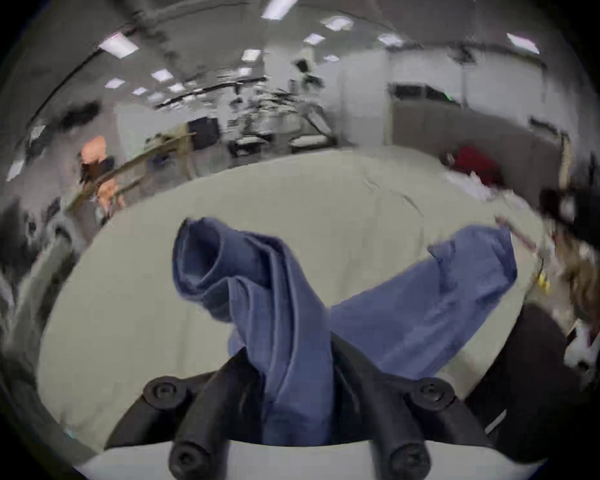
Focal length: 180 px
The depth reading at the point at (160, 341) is 8.4 inches.
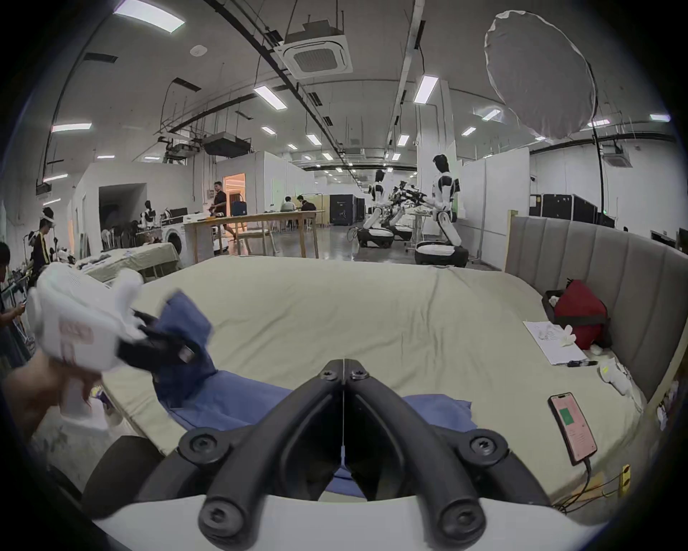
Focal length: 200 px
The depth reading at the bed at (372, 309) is 24.1 inches.
